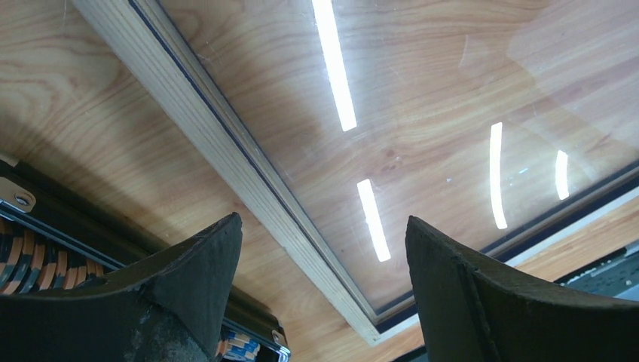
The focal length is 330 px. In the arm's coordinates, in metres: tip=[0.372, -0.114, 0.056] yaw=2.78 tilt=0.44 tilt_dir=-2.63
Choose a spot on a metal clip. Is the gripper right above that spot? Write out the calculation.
Metal clip: pixel (16, 197)
Going straight down, the gripper lands at: (299, 172)
Gap right in the picture: about -0.112 m
Gap up in the picture: about 0.025 m (as if seen from straight overhead; perspective puts the point's pixel below the landing spot)
Picture right, in the arm's axes = (cos(yaw), sin(yaw)) = (cos(2.78), sin(2.78)) = (-0.935, 0.354)
Picture up, in the arm's axes = (-sin(yaw), cos(yaw)) = (-0.354, -0.935)
Move = gap right * picture right + gap up * picture up = -0.112 * (-0.935, 0.354) + 0.025 * (-0.354, -0.935) = (0.096, -0.063) m
Goal = tip + move = (0.372, -0.114) + (0.096, -0.063) = (0.468, -0.177) m
Length of the move = sqrt(0.096^2 + (-0.063)^2) = 0.115 m
Lined up (within 0.02 m)? 0.115 >= 0.02, so no
